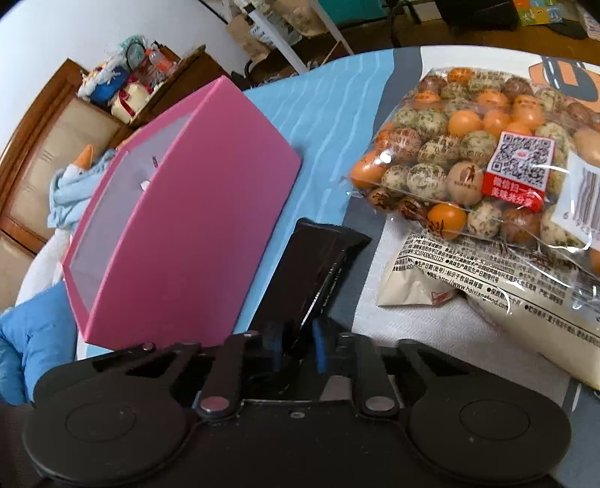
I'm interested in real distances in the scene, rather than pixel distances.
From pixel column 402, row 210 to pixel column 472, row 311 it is 5.7 centimetres.
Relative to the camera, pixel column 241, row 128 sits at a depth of 18.5 centimetres.
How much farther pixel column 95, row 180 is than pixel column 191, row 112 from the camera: 49.7 centimetres.
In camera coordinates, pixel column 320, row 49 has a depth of 122.6 centimetres.
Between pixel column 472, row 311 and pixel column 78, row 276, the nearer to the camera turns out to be pixel column 472, row 311.
